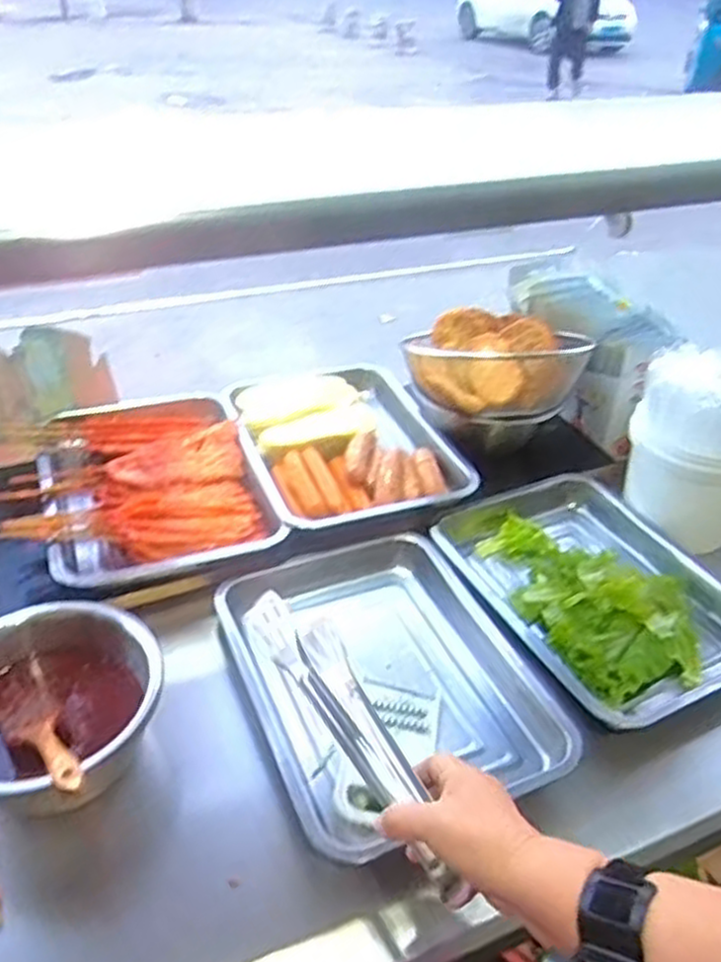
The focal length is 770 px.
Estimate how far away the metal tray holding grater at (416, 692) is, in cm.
76.7
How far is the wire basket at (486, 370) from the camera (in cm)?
104.1
